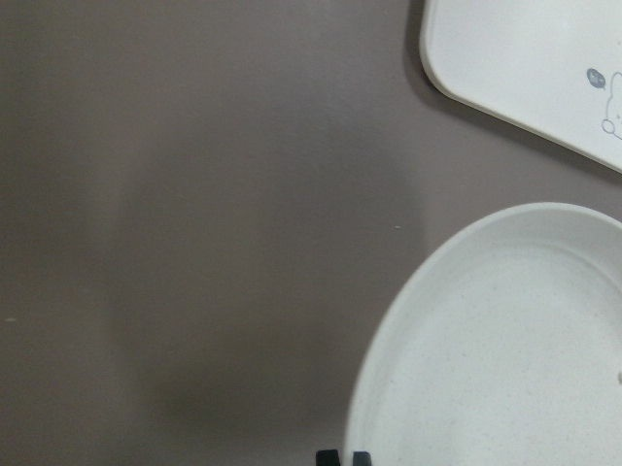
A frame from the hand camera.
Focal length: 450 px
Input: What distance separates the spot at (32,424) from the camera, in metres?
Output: 0.203 metres.
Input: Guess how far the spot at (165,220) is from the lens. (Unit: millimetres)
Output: 233 millimetres.
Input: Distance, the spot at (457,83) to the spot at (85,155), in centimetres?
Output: 25.0 centimetres.
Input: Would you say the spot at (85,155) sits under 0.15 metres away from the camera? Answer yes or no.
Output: No.
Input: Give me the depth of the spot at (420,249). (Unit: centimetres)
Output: 30.7 centimetres.
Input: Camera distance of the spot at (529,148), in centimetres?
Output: 36.1 centimetres.
